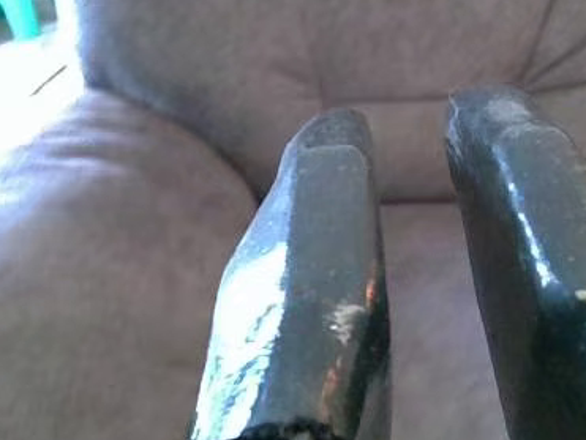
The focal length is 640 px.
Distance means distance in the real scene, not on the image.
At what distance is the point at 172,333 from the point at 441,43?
0.410 meters

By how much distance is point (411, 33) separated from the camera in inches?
26.39

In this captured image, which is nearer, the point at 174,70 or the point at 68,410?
the point at 68,410

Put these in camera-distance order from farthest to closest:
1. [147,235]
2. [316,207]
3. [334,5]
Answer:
[334,5] → [147,235] → [316,207]

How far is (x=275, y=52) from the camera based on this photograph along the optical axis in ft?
2.238

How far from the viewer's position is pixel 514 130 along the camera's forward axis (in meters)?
0.073

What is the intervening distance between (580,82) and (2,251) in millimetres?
596

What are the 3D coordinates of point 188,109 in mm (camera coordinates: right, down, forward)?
(-114, -123, 706)

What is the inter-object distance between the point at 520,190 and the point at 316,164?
22mm

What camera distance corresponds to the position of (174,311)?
0.520 meters

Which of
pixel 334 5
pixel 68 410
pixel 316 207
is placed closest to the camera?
pixel 316 207

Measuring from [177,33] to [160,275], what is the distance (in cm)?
28.9

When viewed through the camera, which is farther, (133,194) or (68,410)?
(133,194)

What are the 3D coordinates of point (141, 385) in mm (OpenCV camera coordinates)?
(-100, 109, 452)

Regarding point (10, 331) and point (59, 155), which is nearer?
point (10, 331)

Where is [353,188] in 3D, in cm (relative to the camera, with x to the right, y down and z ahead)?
(0.6, -0.3, 6.8)

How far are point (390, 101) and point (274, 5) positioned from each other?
0.538 feet

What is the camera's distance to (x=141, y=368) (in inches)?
18.15

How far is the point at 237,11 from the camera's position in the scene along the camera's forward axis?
26.64 inches

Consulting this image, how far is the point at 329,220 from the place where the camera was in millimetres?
64

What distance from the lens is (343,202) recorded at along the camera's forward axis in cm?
6.6

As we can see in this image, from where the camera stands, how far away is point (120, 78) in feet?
2.365

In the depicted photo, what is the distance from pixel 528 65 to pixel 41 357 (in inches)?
21.69
